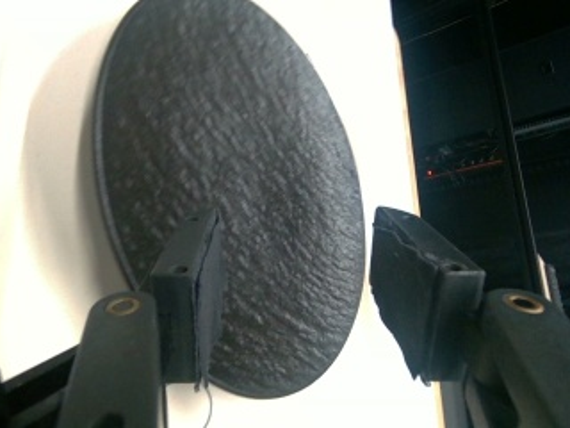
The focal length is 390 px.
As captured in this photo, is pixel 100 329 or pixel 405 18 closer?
pixel 100 329

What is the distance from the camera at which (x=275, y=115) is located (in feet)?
0.735

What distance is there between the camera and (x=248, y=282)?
183 mm

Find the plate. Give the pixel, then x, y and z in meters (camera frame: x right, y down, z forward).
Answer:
[223,161], at (-0.030, -0.025, 0.186)

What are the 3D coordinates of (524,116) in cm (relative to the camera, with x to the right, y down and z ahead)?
(85.2, -34.7, 142.2)

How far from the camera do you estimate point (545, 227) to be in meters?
1.625

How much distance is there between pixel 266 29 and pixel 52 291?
0.177m

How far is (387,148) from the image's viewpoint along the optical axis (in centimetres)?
44.4

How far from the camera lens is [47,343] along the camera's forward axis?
0.394 ft

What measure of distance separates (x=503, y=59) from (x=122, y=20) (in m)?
1.585

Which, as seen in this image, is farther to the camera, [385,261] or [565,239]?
[565,239]

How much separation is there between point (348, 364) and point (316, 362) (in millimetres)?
82

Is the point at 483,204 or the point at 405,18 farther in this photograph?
the point at 483,204

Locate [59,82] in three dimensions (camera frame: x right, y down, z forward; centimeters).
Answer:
(-8.3, -4.8, 13.8)

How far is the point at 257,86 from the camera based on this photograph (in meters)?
0.213

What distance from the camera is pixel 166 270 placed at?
0.229 feet

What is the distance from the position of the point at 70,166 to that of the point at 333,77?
0.857 ft

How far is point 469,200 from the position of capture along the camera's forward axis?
1.824m
